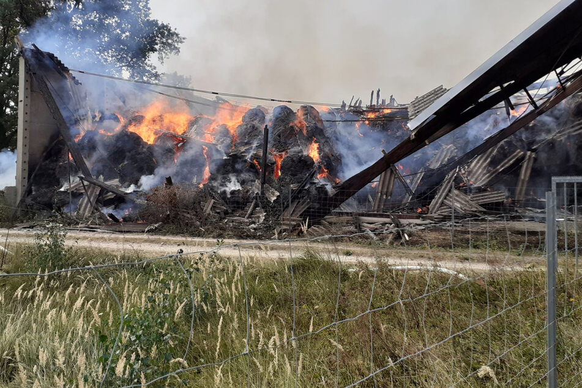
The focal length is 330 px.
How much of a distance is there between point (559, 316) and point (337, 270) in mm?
3077

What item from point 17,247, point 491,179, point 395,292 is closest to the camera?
point 395,292

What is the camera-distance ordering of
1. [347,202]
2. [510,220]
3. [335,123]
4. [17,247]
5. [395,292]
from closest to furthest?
[395,292]
[17,247]
[510,220]
[347,202]
[335,123]

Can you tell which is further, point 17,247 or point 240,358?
point 17,247

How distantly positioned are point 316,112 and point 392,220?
12.1 m

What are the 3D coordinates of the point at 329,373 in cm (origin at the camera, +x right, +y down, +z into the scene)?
(34, 160, 299)

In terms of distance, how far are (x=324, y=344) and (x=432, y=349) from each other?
1078 millimetres

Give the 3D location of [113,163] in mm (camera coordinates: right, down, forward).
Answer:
(-10217, -1779, 19250)

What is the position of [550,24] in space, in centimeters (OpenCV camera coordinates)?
(643, -419, 829)

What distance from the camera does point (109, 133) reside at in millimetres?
20594

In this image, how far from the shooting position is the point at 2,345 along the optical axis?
311 cm

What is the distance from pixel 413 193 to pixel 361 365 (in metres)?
12.4

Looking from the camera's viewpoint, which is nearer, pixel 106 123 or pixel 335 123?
pixel 106 123

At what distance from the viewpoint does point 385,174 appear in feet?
42.1

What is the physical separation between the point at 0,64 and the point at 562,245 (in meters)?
30.2

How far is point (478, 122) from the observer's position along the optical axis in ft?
67.8

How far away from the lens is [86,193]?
51.5 ft

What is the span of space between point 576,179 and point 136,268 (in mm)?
6692

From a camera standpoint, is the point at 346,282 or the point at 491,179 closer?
the point at 346,282

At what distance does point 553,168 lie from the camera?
596 inches

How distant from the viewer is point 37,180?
17859 millimetres

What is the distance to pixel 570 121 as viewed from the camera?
15445 millimetres

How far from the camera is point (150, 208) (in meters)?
14.5
